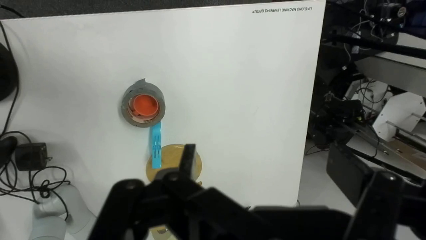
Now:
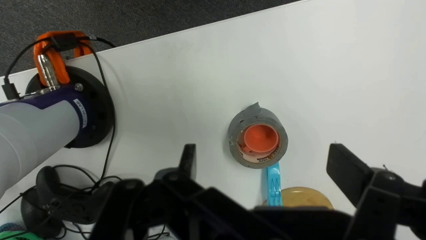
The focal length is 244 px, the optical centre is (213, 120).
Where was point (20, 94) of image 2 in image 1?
out of view
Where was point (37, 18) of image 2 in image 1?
out of view
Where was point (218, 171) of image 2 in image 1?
[114, 130]
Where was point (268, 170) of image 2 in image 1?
[152, 129]
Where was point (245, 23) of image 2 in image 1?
[136, 17]
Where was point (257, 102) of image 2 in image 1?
[144, 78]
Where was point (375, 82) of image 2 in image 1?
[227, 72]
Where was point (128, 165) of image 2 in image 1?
[31, 122]
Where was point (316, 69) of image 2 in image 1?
[188, 58]
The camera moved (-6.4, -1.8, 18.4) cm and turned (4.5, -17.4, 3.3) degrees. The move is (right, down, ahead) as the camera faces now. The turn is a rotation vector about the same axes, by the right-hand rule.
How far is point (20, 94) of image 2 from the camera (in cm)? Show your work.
Same point in image 1: out of view, so can't triangulate
Estimated depth ≈ 45.9 cm
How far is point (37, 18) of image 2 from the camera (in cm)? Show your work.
Same point in image 1: out of view, so can't triangulate
Estimated depth ≈ 121.2 cm
